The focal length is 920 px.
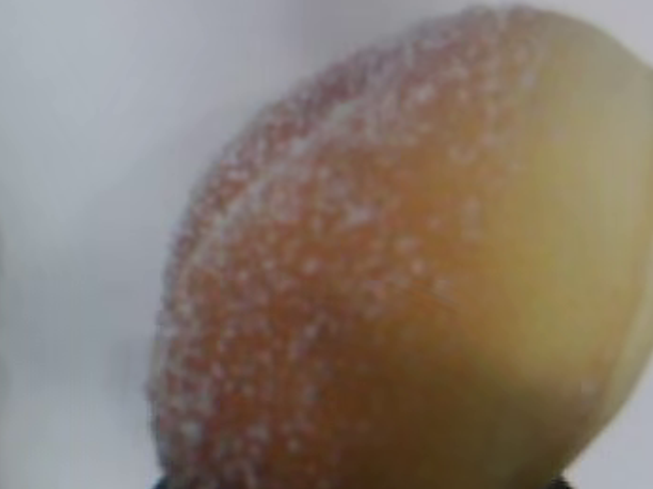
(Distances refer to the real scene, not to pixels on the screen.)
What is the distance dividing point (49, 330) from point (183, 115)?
0.153 ft

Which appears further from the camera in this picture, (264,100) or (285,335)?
(264,100)

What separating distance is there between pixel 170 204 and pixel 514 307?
9.4 centimetres

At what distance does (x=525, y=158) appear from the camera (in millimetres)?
84

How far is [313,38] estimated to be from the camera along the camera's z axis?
0.15 metres

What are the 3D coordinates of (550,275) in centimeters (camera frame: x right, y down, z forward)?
(2.0, 0.3, 8.2)

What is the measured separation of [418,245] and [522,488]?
0.03 m

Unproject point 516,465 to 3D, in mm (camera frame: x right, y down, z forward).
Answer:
(17, 20, 83)

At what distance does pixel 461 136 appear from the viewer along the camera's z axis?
83 mm

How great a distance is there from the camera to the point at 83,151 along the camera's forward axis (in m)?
0.16

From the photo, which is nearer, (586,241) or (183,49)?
(586,241)

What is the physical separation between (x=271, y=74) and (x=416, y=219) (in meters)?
0.08

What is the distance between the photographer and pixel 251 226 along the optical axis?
0.08m

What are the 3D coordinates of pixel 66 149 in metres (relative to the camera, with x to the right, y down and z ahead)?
(-0.044, -0.016, 0.158)

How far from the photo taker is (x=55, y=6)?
0.492 feet

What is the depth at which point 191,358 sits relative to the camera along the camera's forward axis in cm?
8.5

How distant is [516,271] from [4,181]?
0.11 meters

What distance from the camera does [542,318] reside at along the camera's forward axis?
0.268ft

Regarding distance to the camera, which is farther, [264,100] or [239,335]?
[264,100]

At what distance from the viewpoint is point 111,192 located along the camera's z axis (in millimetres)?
161

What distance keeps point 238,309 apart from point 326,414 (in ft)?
0.04
